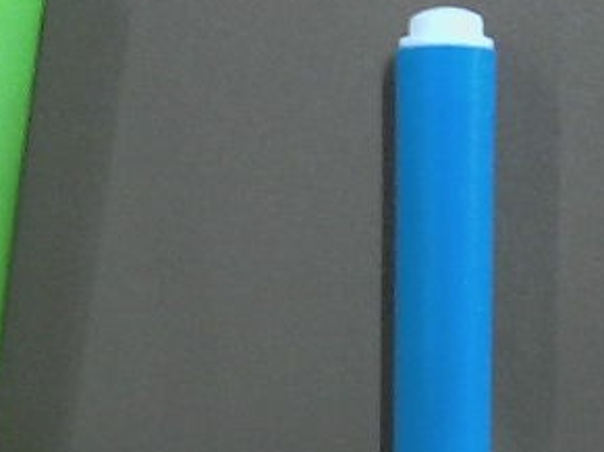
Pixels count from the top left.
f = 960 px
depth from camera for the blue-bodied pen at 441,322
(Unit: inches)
The blue-bodied pen at 441,322 sits about 5.8in away.
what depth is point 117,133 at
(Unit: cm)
Approximately 16.1cm.
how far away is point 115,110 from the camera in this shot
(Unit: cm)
The camera is 16.1cm from point 115,110.
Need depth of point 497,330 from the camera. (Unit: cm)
16.0cm.
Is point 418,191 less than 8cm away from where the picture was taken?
nope
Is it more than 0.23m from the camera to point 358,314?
nope
